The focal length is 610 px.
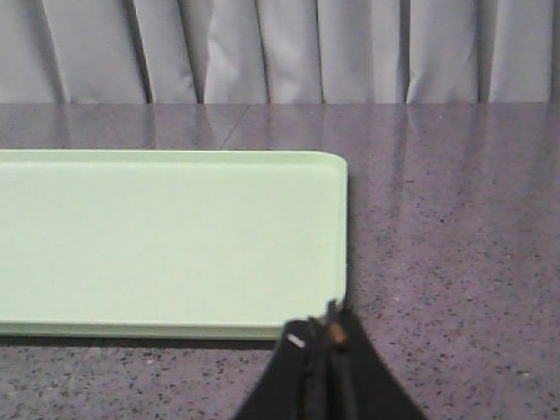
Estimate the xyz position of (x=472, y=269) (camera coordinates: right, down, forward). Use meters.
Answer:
(0.112, 0.035, 0.353)

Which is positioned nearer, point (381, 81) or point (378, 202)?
point (378, 202)

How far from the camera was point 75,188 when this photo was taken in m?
0.493

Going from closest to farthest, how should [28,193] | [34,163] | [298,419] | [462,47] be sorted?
[298,419] < [28,193] < [34,163] < [462,47]

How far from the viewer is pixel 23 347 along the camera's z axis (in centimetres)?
30.2

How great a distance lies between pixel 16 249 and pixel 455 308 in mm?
268

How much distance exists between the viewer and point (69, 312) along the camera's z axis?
32.6 cm

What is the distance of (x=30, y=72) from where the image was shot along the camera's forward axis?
0.785 meters

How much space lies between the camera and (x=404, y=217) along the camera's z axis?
1.400ft

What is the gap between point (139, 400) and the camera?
264 millimetres

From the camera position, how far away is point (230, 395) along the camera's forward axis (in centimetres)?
26.3

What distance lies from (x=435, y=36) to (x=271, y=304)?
0.487 metres

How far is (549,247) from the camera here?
37.6cm

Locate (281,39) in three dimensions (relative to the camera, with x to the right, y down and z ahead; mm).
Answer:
(2, -204, 731)

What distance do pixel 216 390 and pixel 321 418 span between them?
18.9 centimetres

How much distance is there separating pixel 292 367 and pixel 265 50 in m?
0.693

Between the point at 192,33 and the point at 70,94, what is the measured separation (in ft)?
0.569

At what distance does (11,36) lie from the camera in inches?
30.27

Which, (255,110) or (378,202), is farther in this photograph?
(255,110)

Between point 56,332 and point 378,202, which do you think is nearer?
point 56,332

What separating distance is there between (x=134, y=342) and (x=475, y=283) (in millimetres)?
184

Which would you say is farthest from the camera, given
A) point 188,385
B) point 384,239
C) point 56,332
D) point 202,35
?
point 202,35

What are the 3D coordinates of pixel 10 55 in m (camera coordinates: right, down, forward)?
(-0.332, -0.191, 0.778)
